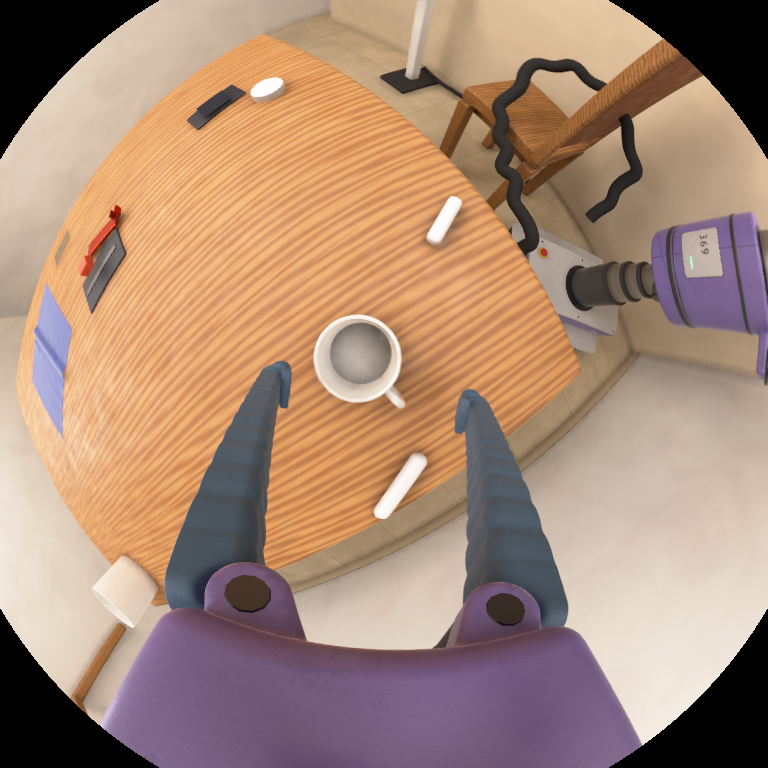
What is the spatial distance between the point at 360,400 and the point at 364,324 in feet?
0.392

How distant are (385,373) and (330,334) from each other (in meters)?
0.096

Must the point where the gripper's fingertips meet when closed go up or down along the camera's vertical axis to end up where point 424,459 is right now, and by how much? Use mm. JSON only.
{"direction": "down", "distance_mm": 104}

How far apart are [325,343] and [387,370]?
0.096 m

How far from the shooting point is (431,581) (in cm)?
94.6

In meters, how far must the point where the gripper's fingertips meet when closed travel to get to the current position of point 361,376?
0.087

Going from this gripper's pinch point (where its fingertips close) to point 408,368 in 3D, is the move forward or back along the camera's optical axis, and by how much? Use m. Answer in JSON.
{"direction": "forward", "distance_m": 0.088}

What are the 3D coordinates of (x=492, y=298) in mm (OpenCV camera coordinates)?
(166, -131, 374)

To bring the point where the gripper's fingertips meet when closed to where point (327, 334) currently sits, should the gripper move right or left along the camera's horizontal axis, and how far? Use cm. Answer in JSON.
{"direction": "left", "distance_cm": 5.6}

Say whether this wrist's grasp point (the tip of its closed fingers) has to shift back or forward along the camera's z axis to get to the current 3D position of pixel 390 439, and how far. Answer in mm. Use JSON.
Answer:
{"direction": "forward", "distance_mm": 108}

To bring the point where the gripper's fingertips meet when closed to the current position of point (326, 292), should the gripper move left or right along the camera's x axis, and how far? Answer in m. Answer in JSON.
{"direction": "left", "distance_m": 0.072}

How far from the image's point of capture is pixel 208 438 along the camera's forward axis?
1.314 feet

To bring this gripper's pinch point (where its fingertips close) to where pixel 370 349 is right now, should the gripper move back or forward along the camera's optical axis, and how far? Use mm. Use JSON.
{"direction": "forward", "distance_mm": 74}

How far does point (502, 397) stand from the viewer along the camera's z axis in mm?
405

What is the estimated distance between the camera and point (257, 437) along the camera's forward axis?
0.112 metres

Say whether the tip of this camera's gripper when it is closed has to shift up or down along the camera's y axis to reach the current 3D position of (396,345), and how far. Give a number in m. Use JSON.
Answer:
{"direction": "up", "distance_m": 0.055}

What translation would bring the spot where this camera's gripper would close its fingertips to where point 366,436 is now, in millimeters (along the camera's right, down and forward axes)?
(-17, 69, 106)

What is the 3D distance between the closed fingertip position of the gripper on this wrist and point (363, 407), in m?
0.101

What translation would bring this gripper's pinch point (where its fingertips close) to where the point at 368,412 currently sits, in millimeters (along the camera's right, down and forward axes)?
(-13, 31, 98)

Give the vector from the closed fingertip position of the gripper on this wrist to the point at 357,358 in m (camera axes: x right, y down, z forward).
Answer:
(-0.027, -0.049, 0.076)
